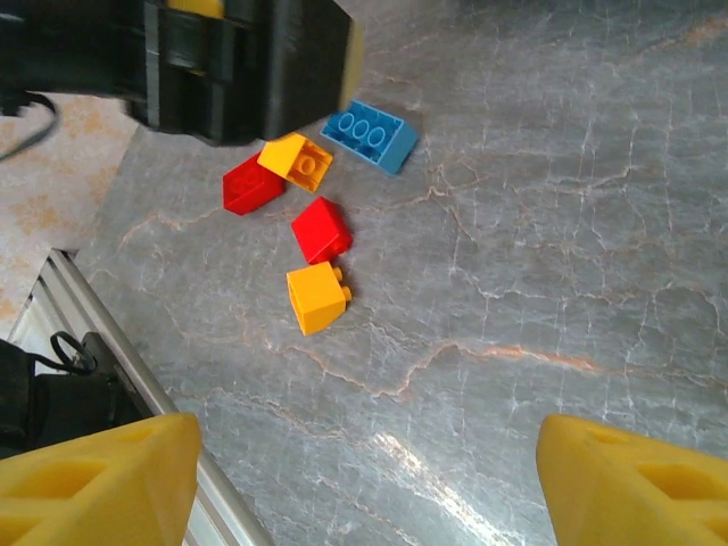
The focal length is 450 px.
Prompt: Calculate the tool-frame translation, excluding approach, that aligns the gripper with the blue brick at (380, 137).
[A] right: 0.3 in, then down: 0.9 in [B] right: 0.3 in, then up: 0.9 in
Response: B

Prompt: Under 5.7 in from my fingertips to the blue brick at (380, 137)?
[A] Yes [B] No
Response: B

